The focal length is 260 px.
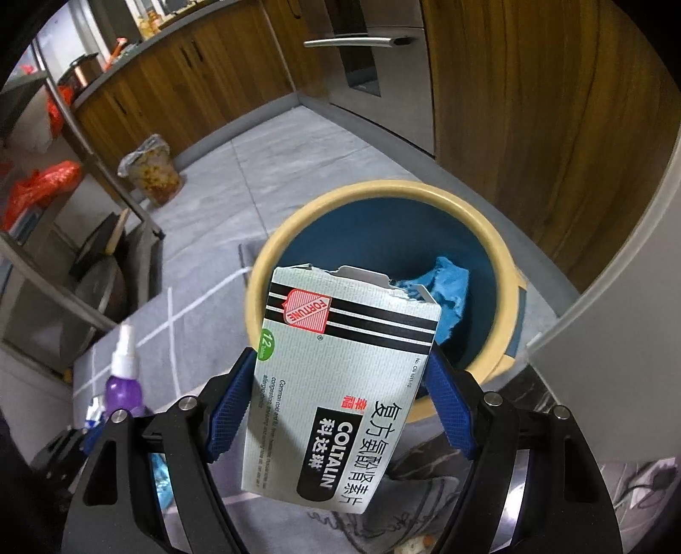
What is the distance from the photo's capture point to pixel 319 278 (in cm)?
10.0

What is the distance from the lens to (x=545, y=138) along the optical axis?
0.806 ft

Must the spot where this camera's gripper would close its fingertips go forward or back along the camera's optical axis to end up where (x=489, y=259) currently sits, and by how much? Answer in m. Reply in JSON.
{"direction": "forward", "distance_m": 0.096}

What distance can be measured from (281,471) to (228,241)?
72.8 cm

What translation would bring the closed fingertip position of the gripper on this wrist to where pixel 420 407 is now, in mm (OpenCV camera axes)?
(55, 53, 36)

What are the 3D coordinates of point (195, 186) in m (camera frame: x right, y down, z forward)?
(-0.670, -0.437, 1.015)

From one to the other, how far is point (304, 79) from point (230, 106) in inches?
16.84

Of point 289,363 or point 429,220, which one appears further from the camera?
point 429,220

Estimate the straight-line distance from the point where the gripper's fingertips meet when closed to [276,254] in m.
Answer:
0.181

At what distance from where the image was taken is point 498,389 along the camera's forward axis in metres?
0.370

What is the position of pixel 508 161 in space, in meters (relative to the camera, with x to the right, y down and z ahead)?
(0.284, -0.203, 0.344)

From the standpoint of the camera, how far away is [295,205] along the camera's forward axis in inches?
29.03

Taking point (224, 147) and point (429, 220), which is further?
point (224, 147)

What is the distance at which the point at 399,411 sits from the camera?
0.100m

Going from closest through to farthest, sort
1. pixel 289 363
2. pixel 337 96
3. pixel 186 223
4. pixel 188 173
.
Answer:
pixel 289 363, pixel 337 96, pixel 186 223, pixel 188 173

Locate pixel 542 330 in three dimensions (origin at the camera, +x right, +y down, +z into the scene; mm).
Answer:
(392, 95, 396)

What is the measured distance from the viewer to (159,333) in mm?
304

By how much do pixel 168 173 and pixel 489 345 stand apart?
1.332 metres

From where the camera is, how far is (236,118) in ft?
3.727

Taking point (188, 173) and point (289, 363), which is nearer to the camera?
point (289, 363)

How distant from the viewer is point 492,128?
13.07 inches

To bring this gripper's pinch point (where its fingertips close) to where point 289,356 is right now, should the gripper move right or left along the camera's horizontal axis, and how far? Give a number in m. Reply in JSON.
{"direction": "left", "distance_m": 0.022}

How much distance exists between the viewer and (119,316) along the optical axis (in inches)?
18.10

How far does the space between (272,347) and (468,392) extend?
0.247ft

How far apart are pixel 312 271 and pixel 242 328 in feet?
0.672

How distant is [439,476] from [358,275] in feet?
1.333

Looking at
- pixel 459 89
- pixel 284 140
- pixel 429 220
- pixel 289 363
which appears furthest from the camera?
pixel 284 140
